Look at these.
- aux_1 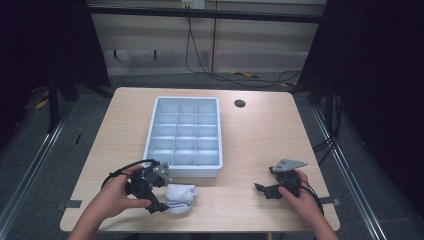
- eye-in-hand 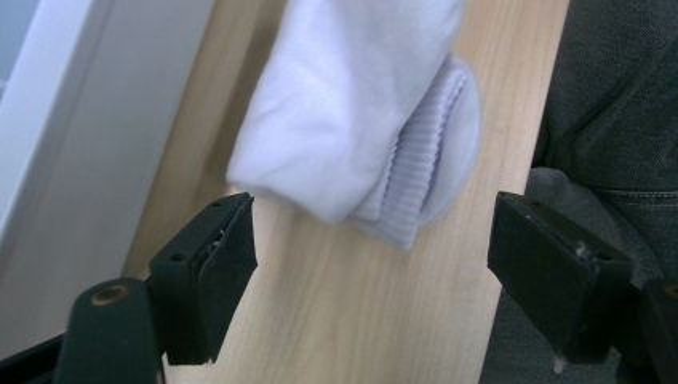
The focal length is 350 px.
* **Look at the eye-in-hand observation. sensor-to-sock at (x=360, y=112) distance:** 123 mm
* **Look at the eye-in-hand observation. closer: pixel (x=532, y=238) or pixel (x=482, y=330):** pixel (x=532, y=238)
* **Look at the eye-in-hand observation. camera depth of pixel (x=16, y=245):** 72 mm
